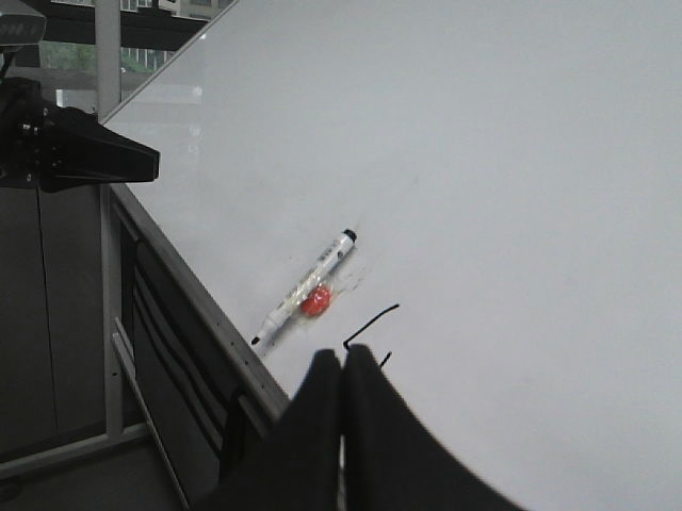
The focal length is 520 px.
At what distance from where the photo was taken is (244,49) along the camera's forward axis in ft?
2.591

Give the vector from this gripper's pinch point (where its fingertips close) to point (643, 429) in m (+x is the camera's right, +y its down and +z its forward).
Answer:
(0.161, 0.069, 0.169)

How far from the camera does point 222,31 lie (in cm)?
86.6

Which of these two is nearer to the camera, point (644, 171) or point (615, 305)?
point (615, 305)

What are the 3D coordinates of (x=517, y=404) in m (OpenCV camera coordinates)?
(0.107, 0.099, 0.326)

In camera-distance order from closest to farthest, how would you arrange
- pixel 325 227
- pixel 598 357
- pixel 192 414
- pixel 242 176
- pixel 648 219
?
pixel 598 357 < pixel 648 219 < pixel 325 227 < pixel 242 176 < pixel 192 414

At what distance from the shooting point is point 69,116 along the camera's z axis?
1.161 ft

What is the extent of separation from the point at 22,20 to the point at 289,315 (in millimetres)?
282

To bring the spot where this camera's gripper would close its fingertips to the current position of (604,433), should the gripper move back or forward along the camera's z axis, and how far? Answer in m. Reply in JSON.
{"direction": "forward", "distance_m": 0.177}

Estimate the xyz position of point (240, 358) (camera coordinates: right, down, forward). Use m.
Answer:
(-0.090, 0.098, 0.450)

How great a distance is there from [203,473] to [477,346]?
468 mm

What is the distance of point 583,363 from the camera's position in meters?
0.320

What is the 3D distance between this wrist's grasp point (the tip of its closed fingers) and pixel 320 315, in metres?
0.327

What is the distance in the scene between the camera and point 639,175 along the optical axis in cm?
36.6

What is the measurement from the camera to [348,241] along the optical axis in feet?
1.510

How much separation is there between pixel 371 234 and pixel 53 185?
0.248 meters

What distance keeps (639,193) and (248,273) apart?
0.342 metres

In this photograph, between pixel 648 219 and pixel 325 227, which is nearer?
pixel 648 219

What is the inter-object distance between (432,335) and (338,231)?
150 mm

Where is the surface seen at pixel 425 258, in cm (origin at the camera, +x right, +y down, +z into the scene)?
(6.5, 1.1, 42.1)

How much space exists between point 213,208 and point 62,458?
36.03 inches

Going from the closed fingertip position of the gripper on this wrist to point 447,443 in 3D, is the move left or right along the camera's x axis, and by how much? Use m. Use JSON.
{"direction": "right", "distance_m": 0.064}

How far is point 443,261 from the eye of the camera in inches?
16.21

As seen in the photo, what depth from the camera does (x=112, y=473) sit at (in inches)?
46.70

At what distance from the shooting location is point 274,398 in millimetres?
409

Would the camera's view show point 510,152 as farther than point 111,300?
No

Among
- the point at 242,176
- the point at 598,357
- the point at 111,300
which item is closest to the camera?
the point at 598,357
